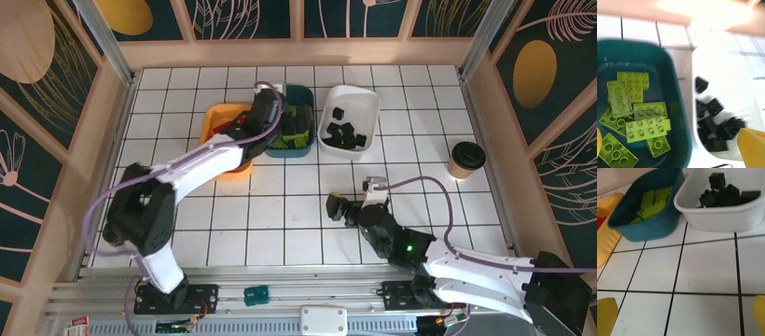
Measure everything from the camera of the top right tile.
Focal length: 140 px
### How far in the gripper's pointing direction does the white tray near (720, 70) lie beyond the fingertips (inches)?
11.5

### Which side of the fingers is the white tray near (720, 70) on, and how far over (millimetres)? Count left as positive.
-144

